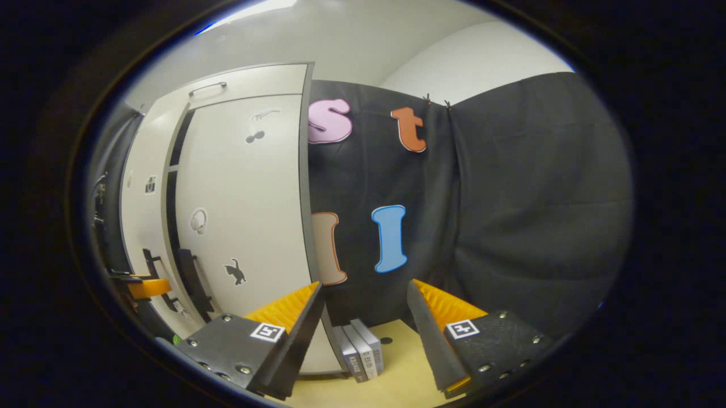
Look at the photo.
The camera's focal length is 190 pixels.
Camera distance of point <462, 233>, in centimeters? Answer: Around 76.6 centimeters.
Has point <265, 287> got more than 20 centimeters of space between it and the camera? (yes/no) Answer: Yes.
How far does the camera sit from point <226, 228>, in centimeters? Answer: Around 23.6 centimeters.
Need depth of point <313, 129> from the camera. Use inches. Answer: Around 23.6 inches.
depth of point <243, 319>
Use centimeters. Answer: Around 6.5 centimeters.
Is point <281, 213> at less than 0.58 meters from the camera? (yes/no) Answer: Yes.
